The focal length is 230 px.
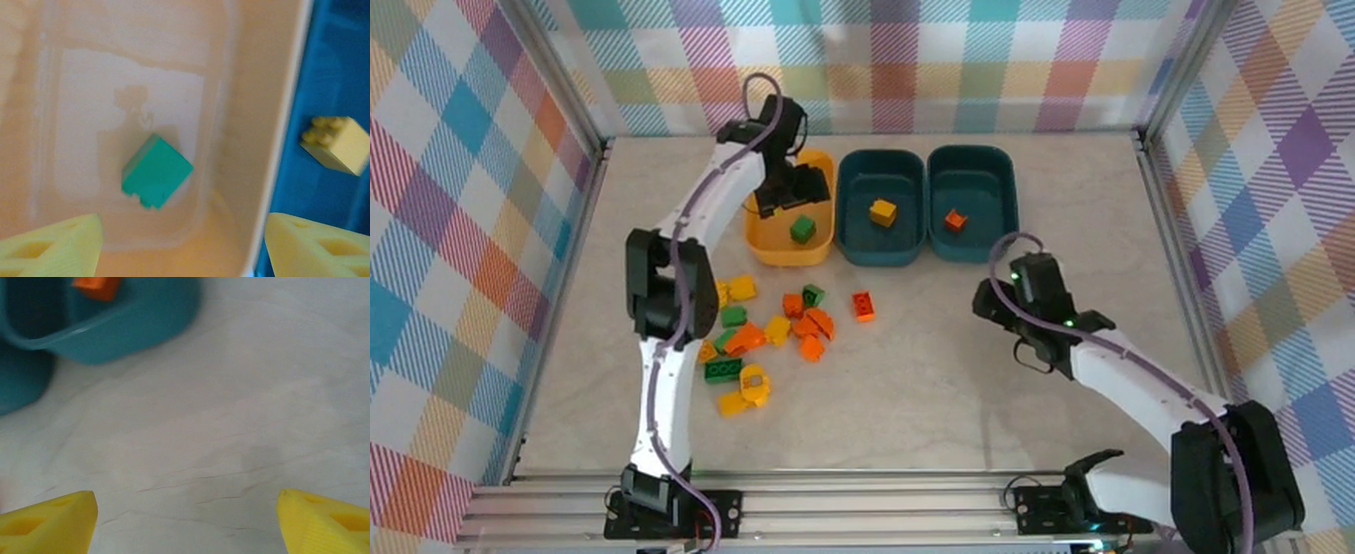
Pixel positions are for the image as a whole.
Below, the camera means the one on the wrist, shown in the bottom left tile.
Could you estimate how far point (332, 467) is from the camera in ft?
0.471

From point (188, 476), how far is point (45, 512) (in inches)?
4.40

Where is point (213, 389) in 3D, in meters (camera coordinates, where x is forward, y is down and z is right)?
(0.178, -0.021, 0.025)

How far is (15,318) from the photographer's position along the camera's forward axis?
0.179 metres

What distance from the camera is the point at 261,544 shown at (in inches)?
5.82

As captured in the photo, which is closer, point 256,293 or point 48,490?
point 256,293

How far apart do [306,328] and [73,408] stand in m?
0.211

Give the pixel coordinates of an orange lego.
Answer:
(95, 286)

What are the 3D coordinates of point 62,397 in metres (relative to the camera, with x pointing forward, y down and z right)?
(0.225, -0.018, -0.119)

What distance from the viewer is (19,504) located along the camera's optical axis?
217 millimetres

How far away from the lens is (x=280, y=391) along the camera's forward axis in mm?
162

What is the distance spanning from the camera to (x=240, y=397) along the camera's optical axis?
0.559 feet

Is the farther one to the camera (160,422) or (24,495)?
(24,495)

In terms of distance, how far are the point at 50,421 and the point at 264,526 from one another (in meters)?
0.212

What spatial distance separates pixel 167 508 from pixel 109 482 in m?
0.055

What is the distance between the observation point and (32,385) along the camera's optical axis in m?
0.213

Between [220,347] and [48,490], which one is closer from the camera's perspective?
[220,347]

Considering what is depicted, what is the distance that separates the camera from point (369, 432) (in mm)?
141
